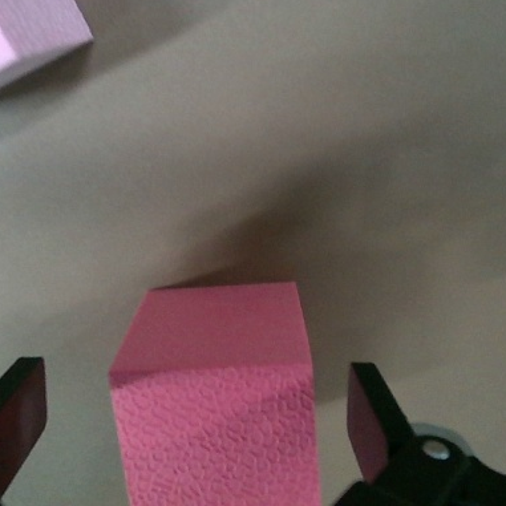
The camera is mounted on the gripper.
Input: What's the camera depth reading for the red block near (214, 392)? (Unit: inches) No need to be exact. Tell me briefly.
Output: Roughly 5 in from the viewpoint.
